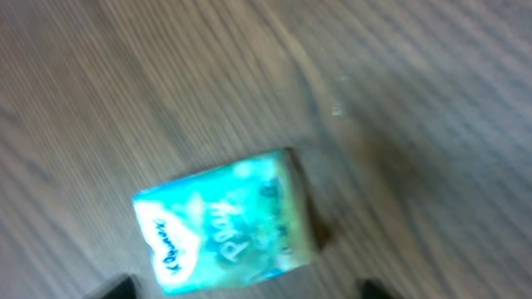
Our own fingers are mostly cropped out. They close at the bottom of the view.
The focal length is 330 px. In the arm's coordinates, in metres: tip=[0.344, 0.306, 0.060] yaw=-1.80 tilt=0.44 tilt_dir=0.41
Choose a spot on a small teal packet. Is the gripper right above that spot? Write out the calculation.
Small teal packet: pixel (223, 219)
Spot straight below the gripper: (285, 250)
Gap right in the picture ≈ -0.026 m
Gap up in the picture ≈ 0.011 m
Picture right, in the arm's axes = (cos(yaw), sin(yaw)) = (cos(-1.80), sin(-1.80)) = (-0.227, -0.974)
Picture up, in the arm's axes = (-sin(yaw), cos(yaw)) = (0.974, -0.227)
Move = gap right × picture right + gap up × picture up = -0.026 × (-0.227, -0.974) + 0.011 × (0.974, -0.227) = (0.017, 0.023) m
Goal = tip + move = (0.344, 0.306) + (0.017, 0.023) = (0.361, 0.329) m
Distance to move = √(0.017² + 0.023²) = 0.029 m
Lined up (within 0.02 m)? 0.029 ≥ 0.02, so no
